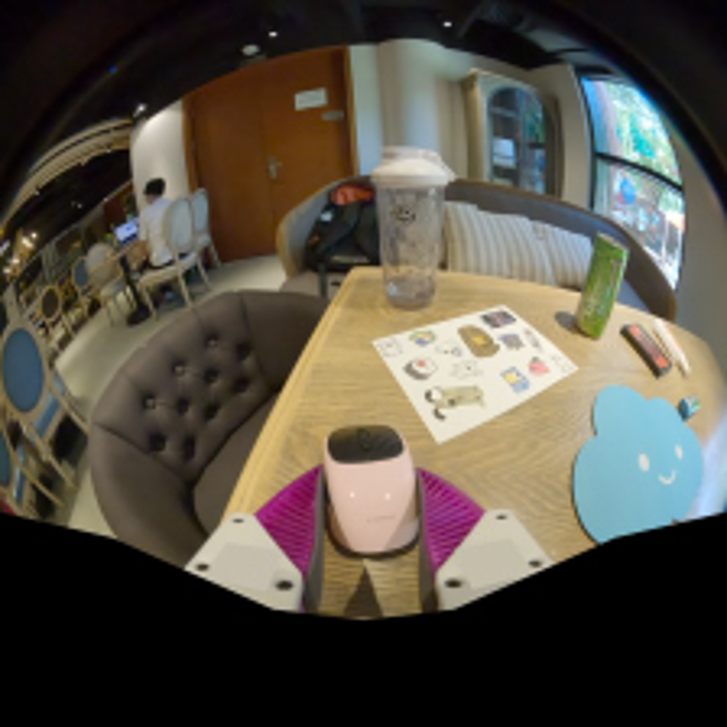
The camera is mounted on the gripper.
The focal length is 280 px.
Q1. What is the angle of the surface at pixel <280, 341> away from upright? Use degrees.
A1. 22

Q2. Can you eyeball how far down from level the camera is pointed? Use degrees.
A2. 42

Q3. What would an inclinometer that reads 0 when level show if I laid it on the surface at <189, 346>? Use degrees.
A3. 65

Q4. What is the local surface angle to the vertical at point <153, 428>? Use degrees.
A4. 17

